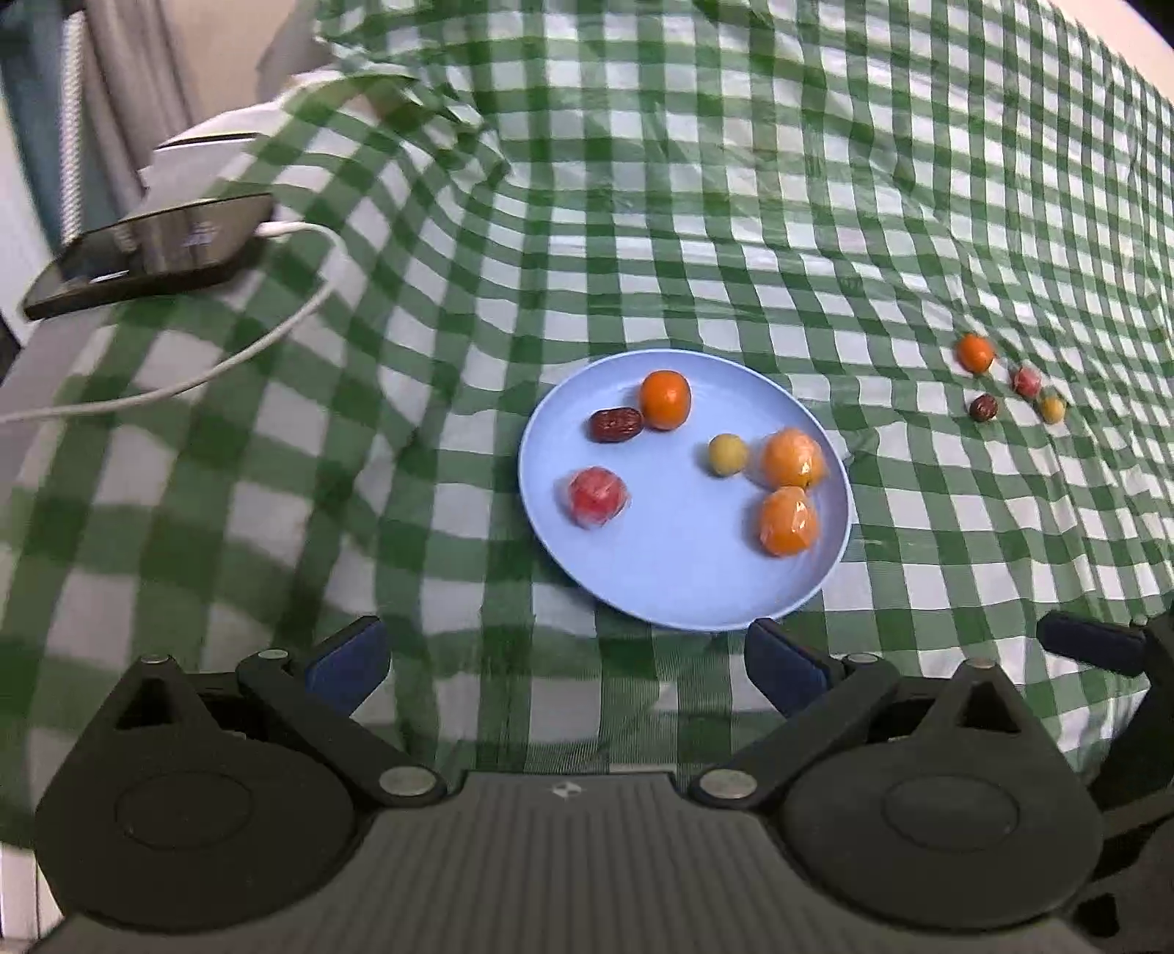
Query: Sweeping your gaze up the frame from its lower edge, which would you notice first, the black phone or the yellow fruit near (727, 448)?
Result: the yellow fruit
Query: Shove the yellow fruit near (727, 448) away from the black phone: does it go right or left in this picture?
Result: right
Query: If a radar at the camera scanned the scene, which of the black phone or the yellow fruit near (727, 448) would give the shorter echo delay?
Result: the black phone
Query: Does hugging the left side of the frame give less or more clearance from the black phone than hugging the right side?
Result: less
